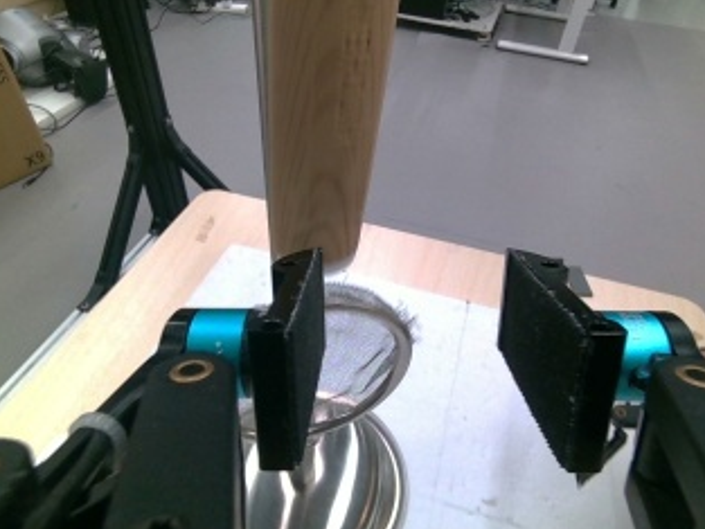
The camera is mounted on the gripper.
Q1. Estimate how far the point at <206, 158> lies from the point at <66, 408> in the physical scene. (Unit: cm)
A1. 147 centimetres

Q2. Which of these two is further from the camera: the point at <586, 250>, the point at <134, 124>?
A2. the point at <586, 250>

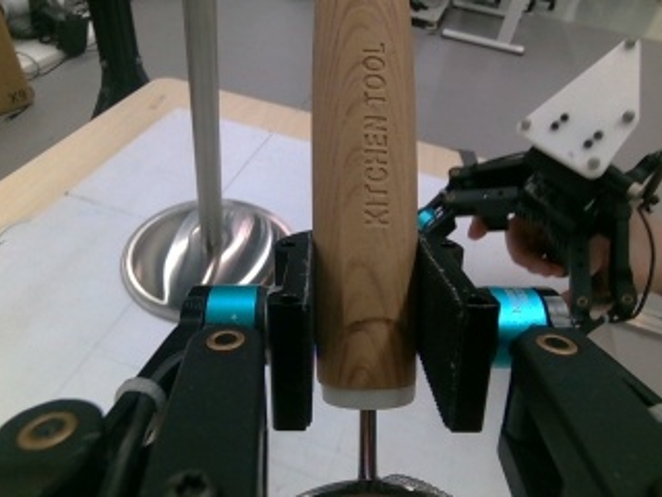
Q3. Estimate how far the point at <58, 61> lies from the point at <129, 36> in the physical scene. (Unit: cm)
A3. 103 centimetres

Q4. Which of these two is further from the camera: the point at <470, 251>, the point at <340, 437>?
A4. the point at <470, 251>

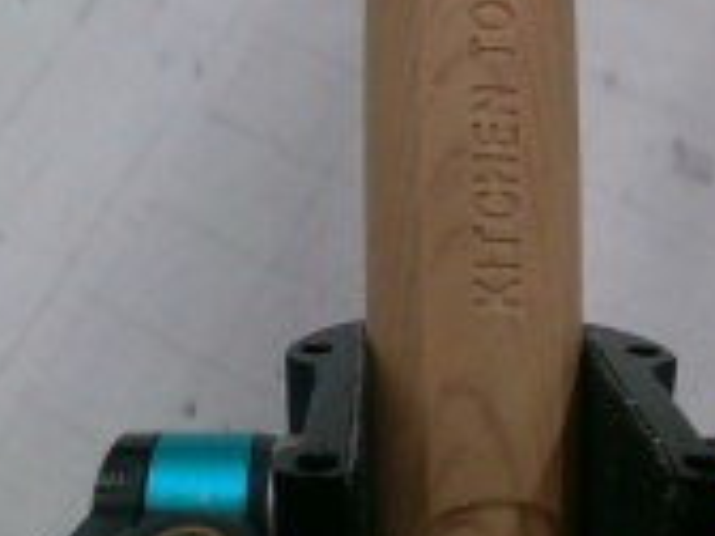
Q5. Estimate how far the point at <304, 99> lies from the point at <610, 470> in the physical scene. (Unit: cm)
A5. 10 centimetres

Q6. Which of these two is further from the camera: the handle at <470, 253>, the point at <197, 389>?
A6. the point at <197, 389>

